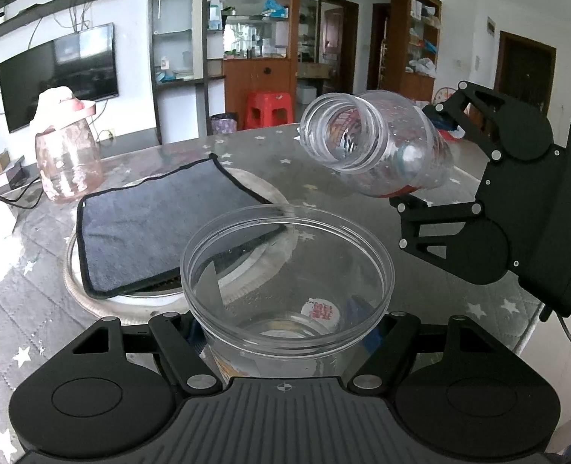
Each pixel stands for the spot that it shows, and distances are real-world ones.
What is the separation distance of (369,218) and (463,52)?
4.03 metres

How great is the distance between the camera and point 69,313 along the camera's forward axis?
191 millimetres

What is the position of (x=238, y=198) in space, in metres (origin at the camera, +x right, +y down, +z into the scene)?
(-0.057, -0.040, 0.340)

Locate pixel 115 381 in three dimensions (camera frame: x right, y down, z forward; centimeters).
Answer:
(-4.2, 3.7, 5.3)

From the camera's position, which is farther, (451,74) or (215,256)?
(451,74)

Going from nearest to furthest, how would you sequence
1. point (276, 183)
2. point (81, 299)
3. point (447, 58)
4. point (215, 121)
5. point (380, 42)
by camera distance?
point (81, 299)
point (276, 183)
point (215, 121)
point (447, 58)
point (380, 42)

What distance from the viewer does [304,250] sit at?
146 mm

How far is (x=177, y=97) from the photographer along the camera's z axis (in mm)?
1790

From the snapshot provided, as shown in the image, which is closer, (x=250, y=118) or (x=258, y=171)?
(x=258, y=171)

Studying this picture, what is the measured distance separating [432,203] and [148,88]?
7.047ft

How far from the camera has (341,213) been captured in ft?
1.09

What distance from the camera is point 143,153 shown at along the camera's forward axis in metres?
0.50

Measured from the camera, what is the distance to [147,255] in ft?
0.85

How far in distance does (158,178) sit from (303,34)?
14.315ft

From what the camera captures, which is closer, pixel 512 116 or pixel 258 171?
pixel 512 116

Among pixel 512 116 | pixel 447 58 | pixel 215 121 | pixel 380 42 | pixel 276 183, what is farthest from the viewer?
pixel 380 42

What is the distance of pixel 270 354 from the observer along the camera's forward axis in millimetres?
90

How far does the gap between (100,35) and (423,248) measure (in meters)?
2.31

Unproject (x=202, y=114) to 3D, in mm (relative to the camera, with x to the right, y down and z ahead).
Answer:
(-620, -883, 1917)

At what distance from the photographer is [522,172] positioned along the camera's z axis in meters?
0.11

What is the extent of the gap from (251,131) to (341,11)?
4792 millimetres

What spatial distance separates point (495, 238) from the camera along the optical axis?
122 mm
